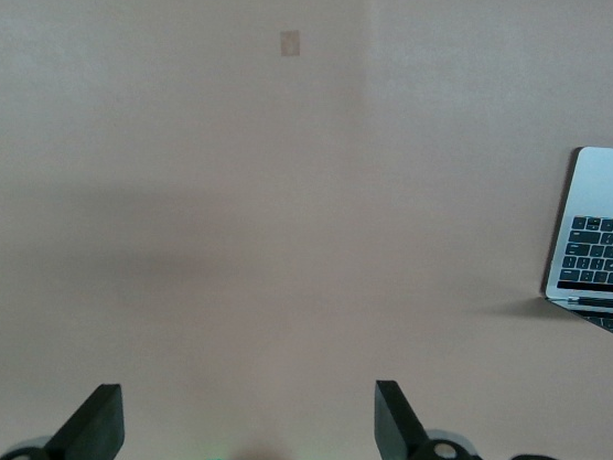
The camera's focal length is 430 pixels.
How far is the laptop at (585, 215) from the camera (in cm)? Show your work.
Actual span ~ 23.6 cm
Endpoints: (585, 147), (585, 318)
Span in pixels = 318 - 147 = 171 px
Depth = focal length * actual span / span in pixels = 430 * 23.6 / 171 = 59.3 cm
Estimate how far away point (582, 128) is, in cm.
54.0
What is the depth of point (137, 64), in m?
0.542
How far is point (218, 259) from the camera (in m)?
0.602
